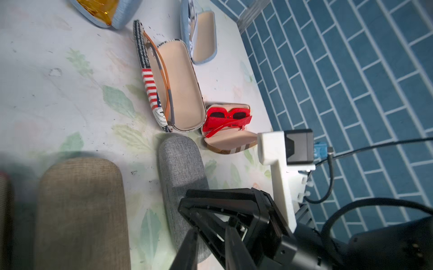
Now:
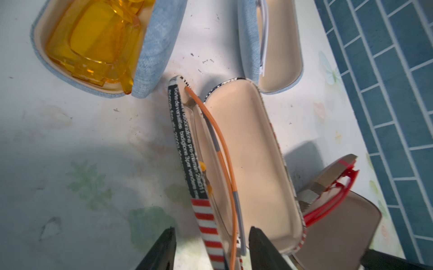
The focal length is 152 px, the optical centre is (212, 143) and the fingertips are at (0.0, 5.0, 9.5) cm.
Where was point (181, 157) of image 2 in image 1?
[139, 56]
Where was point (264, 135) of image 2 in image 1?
[189, 72]
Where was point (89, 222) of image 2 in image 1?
[78, 79]
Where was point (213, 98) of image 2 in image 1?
[161, 49]
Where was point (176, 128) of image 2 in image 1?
[137, 45]
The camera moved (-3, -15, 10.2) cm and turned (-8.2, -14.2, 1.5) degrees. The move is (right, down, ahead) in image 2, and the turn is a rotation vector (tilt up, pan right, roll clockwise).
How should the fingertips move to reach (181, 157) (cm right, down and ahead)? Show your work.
Same point in image 1: (139, 56)
Lens distortion: small, but non-square pixels can throw off triangulation
Estimated depth: about 10.4 cm
Right of the camera = (x - centre x) * depth / focal length = (181 - 212) * 10.4 / 152 = -2.1 cm
Down from the camera = (y - centre y) * depth / focal length = (157 - 143) * 10.4 / 152 = 1.0 cm
From the fingertips = (right, down, depth) - fingertips = (-2.1, 1.0, 10.4) - (0.0, 5.0, 9.5) = (-2.1, -4.0, 0.9) cm
Is that point where the fingertips would close? no
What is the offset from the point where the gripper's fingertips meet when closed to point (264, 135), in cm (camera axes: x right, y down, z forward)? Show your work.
Same point in image 1: (189, 72)
Lens distortion: small, but non-square pixels can throw off triangulation
Estimated depth: about 13.9 cm
Right of the camera = (x - centre x) * depth / focal length = (264 - 212) * 13.9 / 152 = 4.8 cm
Down from the camera = (y - centre y) * depth / focal length = (135 - 143) * 13.9 / 152 = -0.7 cm
From the fingertips = (right, down, depth) - fingertips = (4.8, -0.7, 13.9) - (0.0, 5.0, 9.5) = (4.8, -5.7, 4.4) cm
Is that point where the fingertips would close? no
